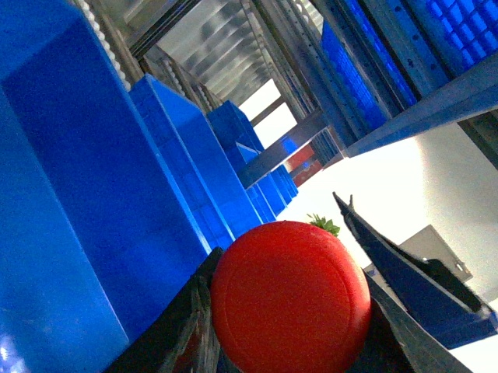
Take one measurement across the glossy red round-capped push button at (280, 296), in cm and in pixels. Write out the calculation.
True size: about 3.8 cm
Endpoints: (211, 296), (369, 296)
Size in the image = 369 - 211 = 158 px
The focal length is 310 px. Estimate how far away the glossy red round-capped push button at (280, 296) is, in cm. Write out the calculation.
Depth = focal length * true size / size in the image = 310 * 3.8 / 158 = 7.5 cm
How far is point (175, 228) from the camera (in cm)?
40.2
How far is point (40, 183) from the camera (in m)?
0.418
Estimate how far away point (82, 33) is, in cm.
40.3
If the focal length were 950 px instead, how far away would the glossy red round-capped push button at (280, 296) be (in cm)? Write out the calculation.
Depth = focal length * true size / size in the image = 950 * 3.8 / 158 = 22.8 cm
